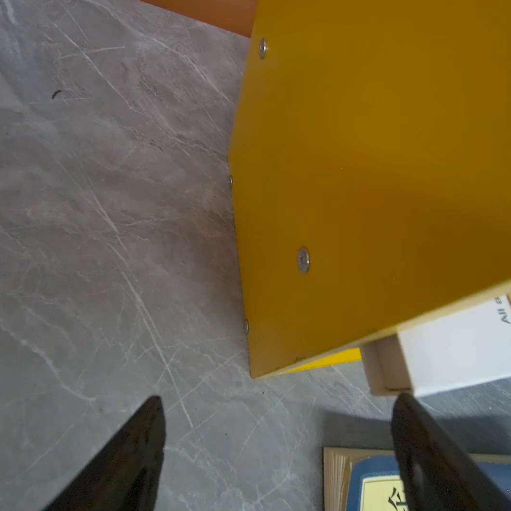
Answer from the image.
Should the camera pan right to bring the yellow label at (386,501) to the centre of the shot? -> yes
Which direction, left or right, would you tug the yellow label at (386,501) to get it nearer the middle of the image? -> left
